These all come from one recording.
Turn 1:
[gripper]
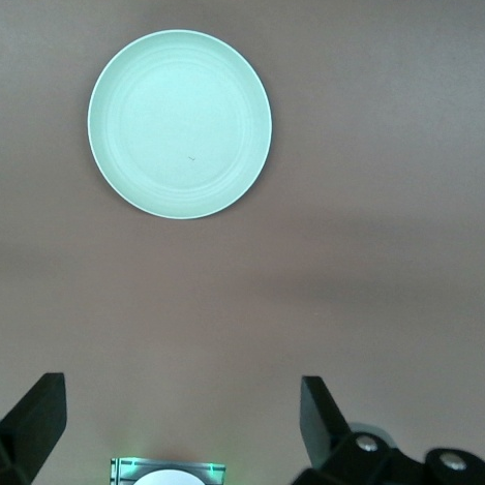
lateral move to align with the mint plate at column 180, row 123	left: 2.8 cm
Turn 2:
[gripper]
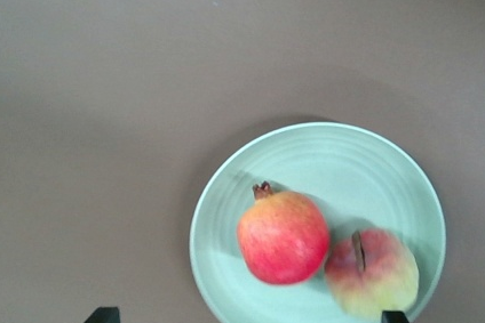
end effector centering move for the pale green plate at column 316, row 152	right: 4.1 cm, up: 3.9 cm
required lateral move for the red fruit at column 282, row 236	right
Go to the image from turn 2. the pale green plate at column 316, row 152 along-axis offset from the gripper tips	23.0 cm
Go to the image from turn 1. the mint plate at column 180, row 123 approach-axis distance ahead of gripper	36.8 cm
